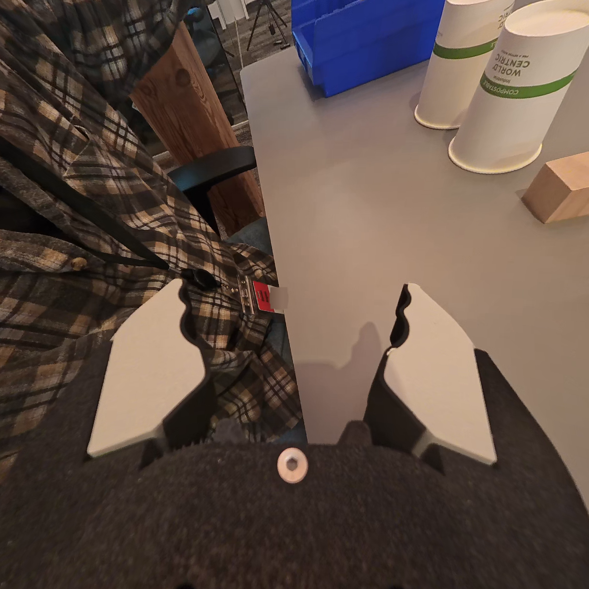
Which object has the greater depth, the wooden post @ <191, 105> or the blue bin @ <360, 41>?
the wooden post

What's the camera's distance to the spot at pixel <478, 271>? I need it in cm. A rough figure will do.
about 23 centimetres

What's the camera's distance to the grey table @ <350, 207>? I need it in cm. A rough figure will do.
about 30 centimetres

From this vantage point, how far off is the bare wooden cube @ <561, 188>? I need it in cm. A rough figure will do.
about 21 centimetres

Which is more close to camera, the chair armrest @ <213, 165> or the plaid shirt @ <79, 159>?
the plaid shirt

Say the depth of the spot at pixel <198, 385>. I need it in cm. A rough figure will do.
about 7 centimetres

What depth does the camera see the spot at pixel <141, 96> at? I need it in cm. A rough figure will do.
about 62 centimetres

